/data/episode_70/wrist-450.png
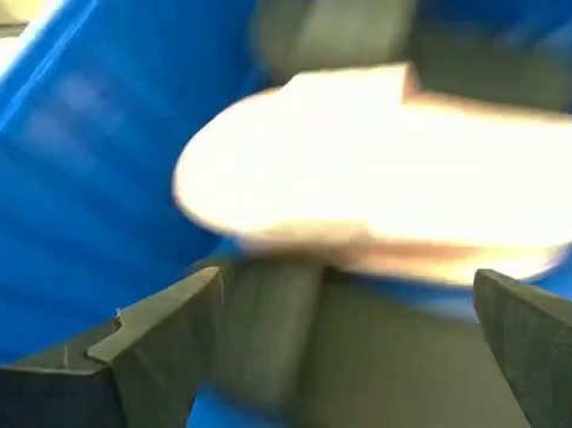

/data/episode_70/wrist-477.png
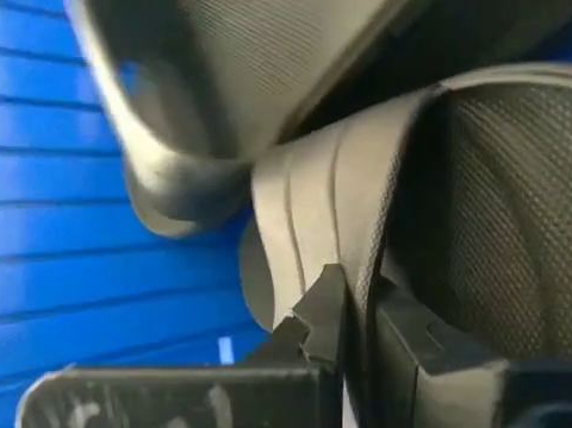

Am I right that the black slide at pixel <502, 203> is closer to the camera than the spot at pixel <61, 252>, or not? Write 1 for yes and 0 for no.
1
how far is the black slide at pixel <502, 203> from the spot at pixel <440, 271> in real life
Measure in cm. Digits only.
2.7
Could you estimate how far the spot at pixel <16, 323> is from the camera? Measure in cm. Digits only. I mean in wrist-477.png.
21.6
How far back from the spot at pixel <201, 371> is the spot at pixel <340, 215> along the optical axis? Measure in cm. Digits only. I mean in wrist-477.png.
6.9
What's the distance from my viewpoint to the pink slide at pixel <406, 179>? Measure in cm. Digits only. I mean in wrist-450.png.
21.1
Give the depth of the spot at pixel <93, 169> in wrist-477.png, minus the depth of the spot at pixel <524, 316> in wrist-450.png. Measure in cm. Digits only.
16.7
